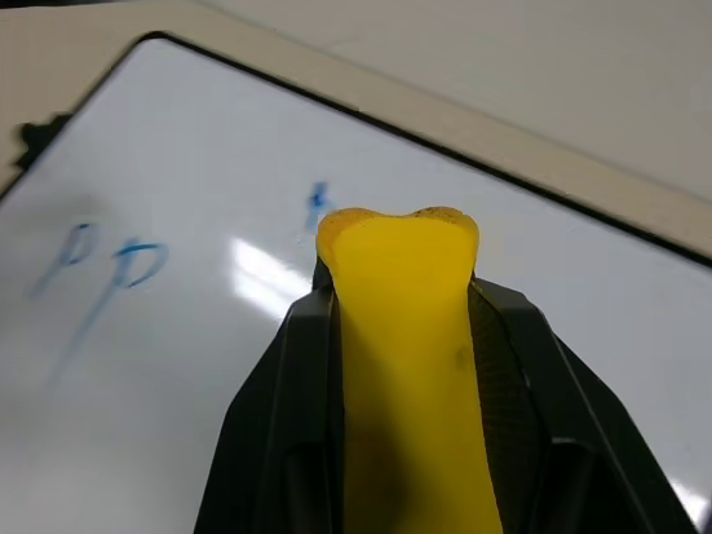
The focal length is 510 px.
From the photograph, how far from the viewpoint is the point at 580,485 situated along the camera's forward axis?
6.4cm

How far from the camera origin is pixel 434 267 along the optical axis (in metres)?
0.10

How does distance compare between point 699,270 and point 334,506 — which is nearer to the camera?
point 334,506

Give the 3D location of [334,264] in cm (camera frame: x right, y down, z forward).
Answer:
(-0.4, -0.1, 9.5)

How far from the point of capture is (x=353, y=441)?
0.09 meters

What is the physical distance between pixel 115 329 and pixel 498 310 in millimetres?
162

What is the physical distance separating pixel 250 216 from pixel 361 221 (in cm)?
11.1

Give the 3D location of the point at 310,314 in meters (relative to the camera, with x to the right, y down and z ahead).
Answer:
(-0.007, 0.008, 0.084)

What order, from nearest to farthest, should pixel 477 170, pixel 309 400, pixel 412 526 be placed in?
1. pixel 309 400
2. pixel 412 526
3. pixel 477 170

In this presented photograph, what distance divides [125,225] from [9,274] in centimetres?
5.4

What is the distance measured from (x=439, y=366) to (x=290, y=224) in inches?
4.69

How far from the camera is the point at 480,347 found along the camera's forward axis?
3.48 inches

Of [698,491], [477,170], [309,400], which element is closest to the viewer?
[309,400]

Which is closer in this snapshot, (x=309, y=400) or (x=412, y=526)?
(x=309, y=400)

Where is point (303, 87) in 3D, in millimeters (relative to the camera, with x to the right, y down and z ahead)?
(-23, -78, 220)

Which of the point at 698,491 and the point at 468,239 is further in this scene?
the point at 698,491

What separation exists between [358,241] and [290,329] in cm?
2.5

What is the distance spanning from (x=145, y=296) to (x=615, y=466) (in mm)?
178

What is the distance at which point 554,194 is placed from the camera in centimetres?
18.7

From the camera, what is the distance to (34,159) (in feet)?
0.76

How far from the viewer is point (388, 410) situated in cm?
8.9

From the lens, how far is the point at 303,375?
0.07 metres

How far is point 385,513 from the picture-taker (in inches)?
3.38
